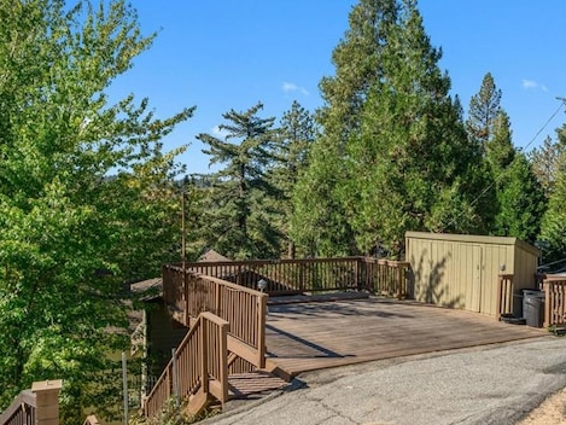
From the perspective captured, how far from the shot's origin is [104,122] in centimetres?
1185

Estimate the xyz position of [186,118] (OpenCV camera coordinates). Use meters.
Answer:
(-2.44, -2.38, 13.43)

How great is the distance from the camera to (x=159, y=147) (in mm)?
12971

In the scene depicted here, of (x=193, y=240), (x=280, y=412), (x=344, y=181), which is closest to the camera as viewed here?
(x=280, y=412)

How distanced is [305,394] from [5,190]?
7835 millimetres

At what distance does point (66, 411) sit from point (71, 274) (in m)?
2.76

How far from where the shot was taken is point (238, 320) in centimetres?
840

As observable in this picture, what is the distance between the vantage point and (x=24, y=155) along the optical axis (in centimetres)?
1045

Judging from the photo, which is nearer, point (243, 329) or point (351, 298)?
point (243, 329)

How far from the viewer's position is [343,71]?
24.9 m

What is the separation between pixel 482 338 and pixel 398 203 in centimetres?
727

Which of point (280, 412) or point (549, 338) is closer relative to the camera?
point (280, 412)

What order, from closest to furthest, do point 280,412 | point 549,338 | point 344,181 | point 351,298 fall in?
point 280,412
point 549,338
point 351,298
point 344,181

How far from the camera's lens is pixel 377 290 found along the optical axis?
48.3 ft

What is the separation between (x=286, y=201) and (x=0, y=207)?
1013 inches

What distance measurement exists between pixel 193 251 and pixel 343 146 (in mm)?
9982

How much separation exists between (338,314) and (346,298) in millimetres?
2148

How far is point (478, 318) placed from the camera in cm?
1140

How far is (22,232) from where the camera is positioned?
9449 millimetres

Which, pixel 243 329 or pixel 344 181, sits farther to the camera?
pixel 344 181

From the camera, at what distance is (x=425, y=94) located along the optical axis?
16.3 metres

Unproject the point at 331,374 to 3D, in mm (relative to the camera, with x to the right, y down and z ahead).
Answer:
(691, 2305, 7399)

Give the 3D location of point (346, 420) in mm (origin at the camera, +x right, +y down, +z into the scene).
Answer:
(702, 2272, 5679)
